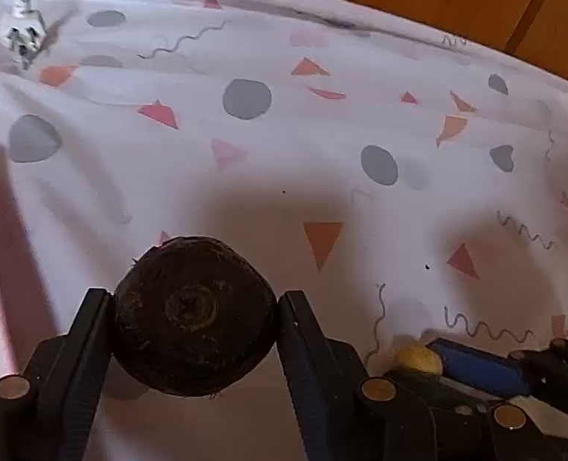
[INFO] camera depth of the dark brown round fruit at (193, 316): 10.5 centimetres.
[INFO] the surface at (542, 367) camera range: 17.7 centimetres.
[INFO] measured distance the dark brown round fruit at (193, 316) to the patterned tablecloth at (271, 138): 19.0 centimetres.
[INFO] line length the surface at (90, 4) to the surface at (342, 401): 35.2 centimetres.
